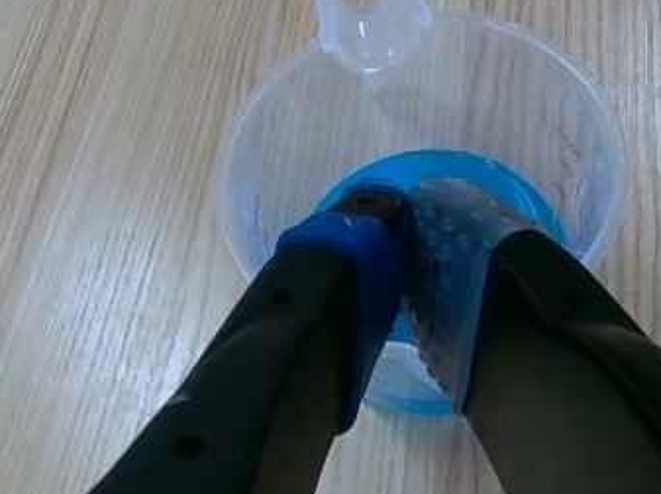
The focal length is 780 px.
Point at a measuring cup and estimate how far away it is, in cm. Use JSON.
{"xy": [397, 77], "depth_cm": 20.1}
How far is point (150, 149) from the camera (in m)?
0.30
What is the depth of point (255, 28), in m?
0.33
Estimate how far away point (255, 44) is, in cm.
32.1
